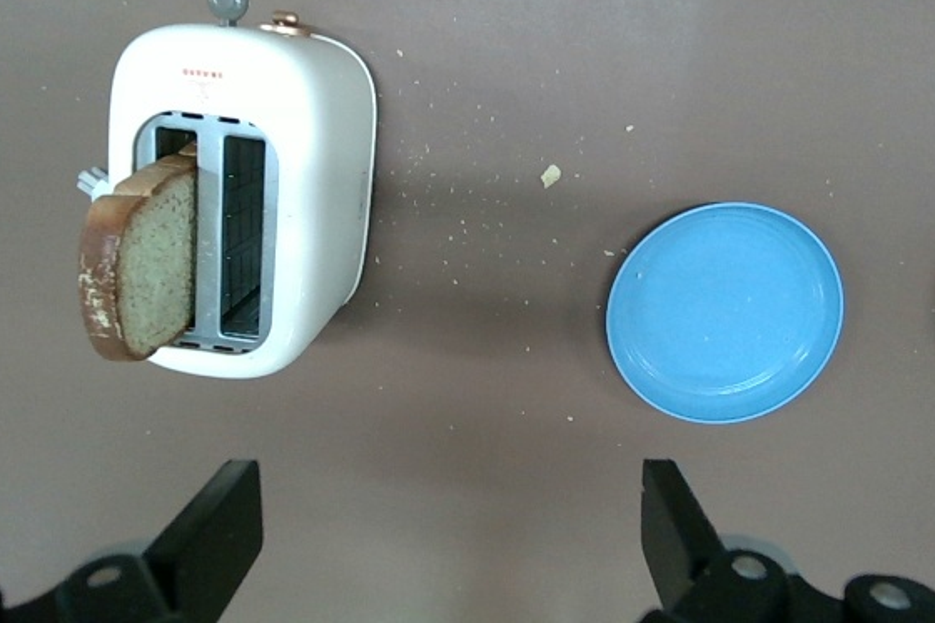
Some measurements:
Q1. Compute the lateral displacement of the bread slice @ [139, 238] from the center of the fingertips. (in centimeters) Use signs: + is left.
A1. 17.9

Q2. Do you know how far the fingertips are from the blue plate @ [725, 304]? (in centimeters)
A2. 44.5

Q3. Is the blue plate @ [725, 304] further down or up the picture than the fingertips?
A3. up

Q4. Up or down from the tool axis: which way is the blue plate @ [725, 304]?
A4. down

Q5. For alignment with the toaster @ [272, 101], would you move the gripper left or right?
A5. left

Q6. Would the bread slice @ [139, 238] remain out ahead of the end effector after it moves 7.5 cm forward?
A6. yes

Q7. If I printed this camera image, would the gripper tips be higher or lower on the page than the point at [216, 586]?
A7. higher

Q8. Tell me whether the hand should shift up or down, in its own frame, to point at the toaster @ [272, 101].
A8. up

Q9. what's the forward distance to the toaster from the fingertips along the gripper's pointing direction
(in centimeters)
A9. 21.8

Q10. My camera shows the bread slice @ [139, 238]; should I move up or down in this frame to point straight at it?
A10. up

